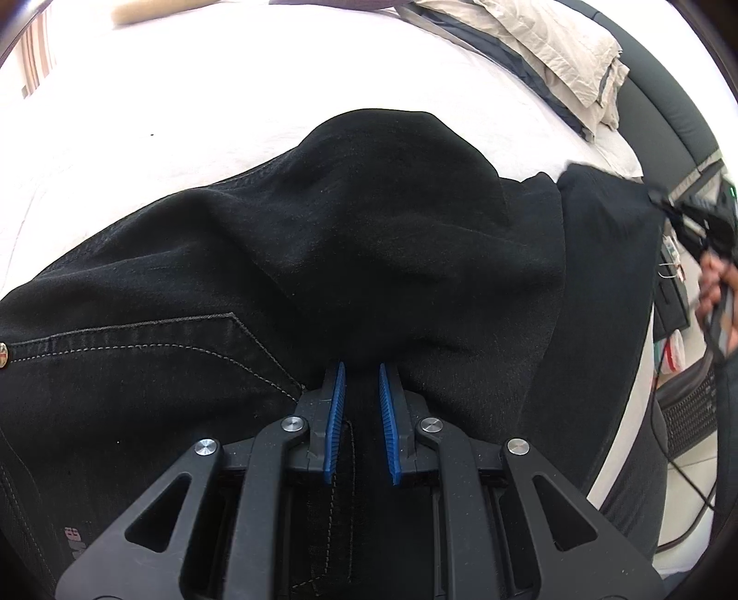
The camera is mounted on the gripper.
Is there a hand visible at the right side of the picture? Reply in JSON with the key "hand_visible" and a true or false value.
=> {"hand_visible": true}
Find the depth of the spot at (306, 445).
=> 6.9 cm.
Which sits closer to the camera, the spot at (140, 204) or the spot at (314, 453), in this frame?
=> The spot at (314, 453).
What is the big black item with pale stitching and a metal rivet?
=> A pair of black jeans
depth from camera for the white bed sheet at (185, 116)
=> 14.4 cm.
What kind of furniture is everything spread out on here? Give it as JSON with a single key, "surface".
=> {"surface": "a bed with a white sheet"}
